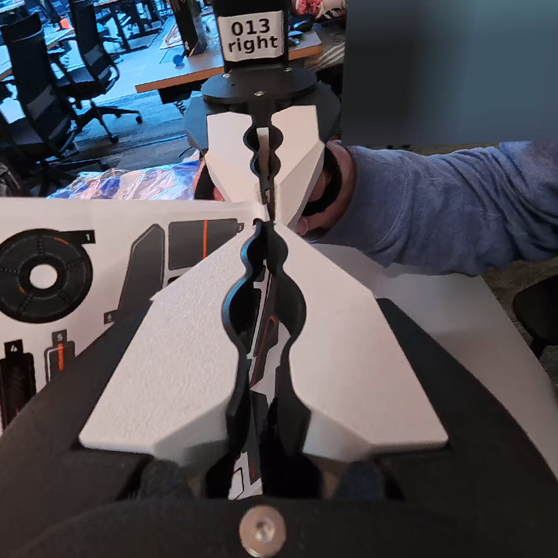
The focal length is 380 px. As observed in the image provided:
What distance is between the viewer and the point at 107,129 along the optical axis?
10.583 ft

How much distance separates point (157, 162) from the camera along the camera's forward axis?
2.640 m

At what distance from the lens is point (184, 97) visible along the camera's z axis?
165.8cm

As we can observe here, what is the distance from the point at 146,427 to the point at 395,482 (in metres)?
0.041

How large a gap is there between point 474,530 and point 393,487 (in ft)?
0.037

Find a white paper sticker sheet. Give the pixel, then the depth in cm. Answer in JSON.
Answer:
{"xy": [48, 283], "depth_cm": 11.4}

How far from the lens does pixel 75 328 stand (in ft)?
0.391

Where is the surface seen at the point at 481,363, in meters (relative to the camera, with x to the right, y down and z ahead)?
(0.202, 0.083, 0.393)

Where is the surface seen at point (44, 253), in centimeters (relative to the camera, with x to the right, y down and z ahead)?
(-7.1, -0.8, 11.3)

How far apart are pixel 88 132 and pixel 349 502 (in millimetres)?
3911

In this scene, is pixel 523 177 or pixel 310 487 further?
pixel 523 177

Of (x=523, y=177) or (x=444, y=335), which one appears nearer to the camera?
(x=523, y=177)

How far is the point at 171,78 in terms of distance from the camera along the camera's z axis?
1466 mm

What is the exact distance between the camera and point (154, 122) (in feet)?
10.464

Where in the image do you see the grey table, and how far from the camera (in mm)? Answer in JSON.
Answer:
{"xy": [452, 323], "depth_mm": 431}

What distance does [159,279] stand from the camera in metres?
0.128

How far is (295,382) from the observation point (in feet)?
0.245
